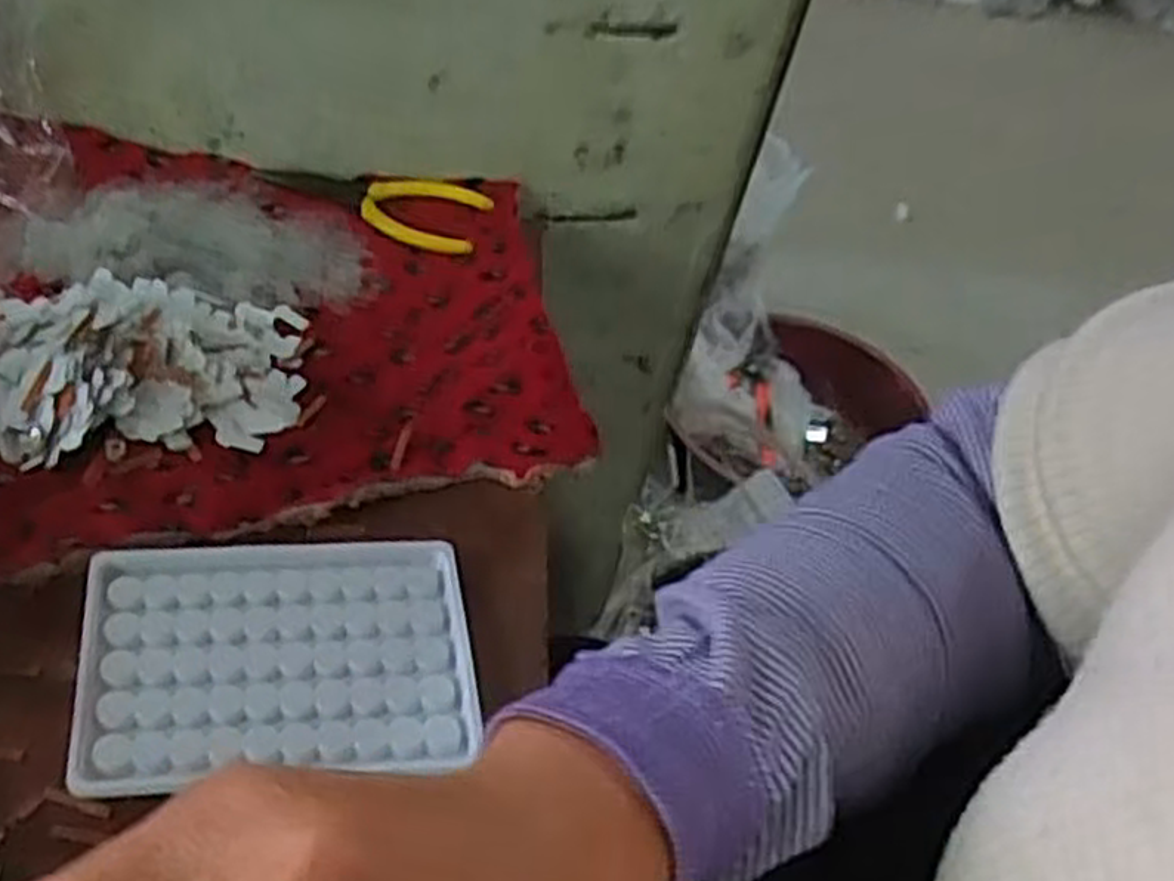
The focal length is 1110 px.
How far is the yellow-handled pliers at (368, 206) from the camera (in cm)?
56.2
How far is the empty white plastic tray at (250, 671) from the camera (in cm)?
37.8
